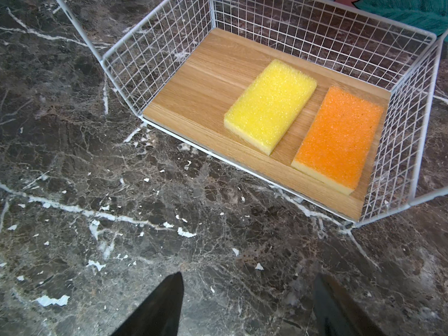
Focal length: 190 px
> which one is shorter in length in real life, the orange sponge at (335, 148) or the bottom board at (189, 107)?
the orange sponge
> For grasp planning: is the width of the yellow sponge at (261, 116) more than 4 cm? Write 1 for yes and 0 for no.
1
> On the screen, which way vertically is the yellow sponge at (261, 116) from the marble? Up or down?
up
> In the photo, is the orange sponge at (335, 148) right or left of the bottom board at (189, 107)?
right
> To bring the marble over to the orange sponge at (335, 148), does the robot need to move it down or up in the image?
up
